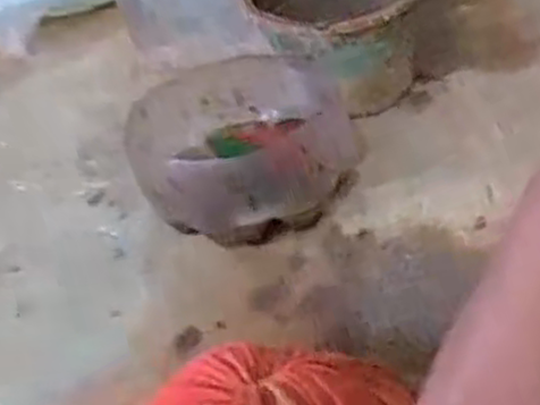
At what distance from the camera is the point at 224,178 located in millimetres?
869

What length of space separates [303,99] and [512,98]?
0.28 m

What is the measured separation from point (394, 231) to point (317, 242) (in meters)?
0.09

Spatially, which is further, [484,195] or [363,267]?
[484,195]

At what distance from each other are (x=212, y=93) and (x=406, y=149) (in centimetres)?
25.1

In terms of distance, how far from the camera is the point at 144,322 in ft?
2.96

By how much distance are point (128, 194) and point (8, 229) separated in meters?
0.15

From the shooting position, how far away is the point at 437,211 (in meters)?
0.92

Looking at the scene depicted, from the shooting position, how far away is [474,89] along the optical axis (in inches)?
42.12

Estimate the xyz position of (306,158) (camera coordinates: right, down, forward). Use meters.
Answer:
(0.044, -0.049, 0.909)

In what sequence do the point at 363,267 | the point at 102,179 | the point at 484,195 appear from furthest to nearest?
the point at 102,179 > the point at 484,195 > the point at 363,267

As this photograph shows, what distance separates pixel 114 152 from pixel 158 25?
1.036ft

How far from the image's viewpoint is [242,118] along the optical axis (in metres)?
1.10

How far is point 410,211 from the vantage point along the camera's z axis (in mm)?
910

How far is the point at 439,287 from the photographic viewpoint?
2.704ft

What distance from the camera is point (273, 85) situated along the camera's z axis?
106.3 centimetres

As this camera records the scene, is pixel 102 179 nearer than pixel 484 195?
No

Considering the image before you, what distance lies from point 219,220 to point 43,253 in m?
0.24

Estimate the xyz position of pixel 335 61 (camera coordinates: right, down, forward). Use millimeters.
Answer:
(87, -179, 1044)

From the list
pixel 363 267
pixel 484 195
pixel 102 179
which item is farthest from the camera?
pixel 102 179

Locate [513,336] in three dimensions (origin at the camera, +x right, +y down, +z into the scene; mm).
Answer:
(112, 62, 358)

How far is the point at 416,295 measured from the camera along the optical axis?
826mm
